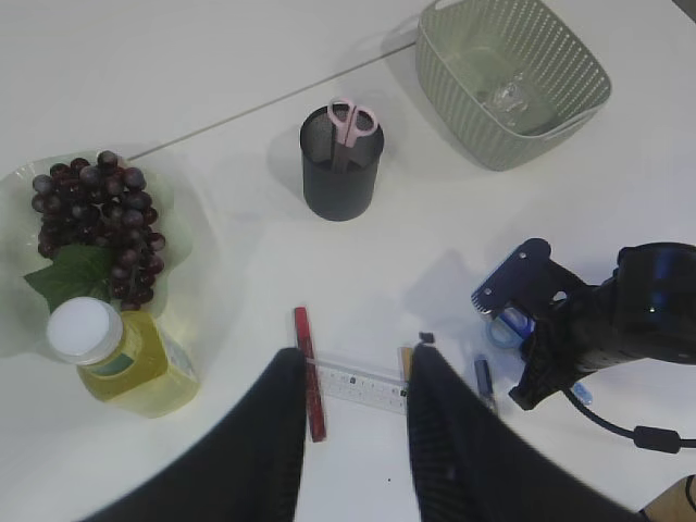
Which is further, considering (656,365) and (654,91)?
(654,91)

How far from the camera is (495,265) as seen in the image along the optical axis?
0.59 m

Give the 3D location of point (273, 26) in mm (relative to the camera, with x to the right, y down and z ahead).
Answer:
(-100, -289, 716)

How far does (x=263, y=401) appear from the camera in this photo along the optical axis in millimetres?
92

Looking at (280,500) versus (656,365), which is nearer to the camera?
(280,500)

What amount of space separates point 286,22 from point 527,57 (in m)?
0.32

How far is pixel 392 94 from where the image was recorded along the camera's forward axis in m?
0.68

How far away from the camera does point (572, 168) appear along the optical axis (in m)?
0.65

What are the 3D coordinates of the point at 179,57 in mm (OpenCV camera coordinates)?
(-215, -238, 687)

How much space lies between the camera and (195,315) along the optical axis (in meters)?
0.55

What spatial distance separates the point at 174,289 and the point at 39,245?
0.13m

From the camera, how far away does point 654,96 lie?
69.8 centimetres

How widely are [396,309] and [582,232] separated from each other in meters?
0.24

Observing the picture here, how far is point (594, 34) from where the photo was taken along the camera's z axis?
738mm

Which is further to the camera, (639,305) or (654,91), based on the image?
(654,91)

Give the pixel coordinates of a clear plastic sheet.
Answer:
[512,95]

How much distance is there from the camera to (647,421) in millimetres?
530

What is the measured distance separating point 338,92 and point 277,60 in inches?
3.65
